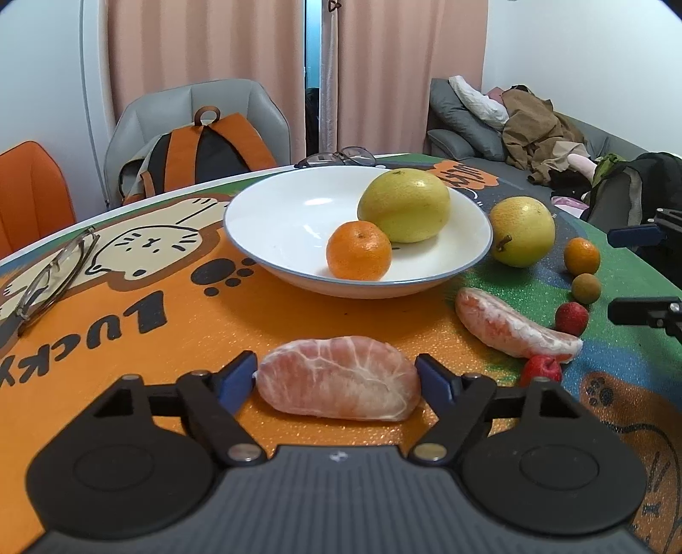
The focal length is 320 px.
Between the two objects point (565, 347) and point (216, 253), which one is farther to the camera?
point (216, 253)

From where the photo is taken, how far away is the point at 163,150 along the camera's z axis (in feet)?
1.90

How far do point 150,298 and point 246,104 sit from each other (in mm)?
677

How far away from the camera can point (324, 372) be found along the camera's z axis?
13.9 cm

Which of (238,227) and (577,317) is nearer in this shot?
(577,317)

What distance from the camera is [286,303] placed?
20.6 cm

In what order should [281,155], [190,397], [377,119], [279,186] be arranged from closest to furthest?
[190,397] → [279,186] → [281,155] → [377,119]

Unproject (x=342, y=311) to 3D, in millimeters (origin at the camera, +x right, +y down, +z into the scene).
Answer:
(2, 18, 200)

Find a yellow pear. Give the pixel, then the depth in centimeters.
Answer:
(404, 206), 22.3 centimeters

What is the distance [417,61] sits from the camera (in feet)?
5.17

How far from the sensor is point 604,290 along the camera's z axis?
8.81 inches

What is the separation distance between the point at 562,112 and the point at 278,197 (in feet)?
8.20

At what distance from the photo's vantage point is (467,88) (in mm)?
1761

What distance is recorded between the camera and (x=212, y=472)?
49mm

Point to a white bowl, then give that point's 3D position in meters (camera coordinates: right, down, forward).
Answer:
[273,222], at (-0.054, -0.051, 0.258)

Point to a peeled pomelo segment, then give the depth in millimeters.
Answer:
(338, 383), 137 millimeters

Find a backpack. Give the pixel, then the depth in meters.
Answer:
[204,154], 0.602 meters

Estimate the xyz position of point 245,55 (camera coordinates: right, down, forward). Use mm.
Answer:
(-421, -1040, 1122)

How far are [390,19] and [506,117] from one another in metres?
0.98

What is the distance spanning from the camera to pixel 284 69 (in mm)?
1251

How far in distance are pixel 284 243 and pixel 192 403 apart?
0.18 metres
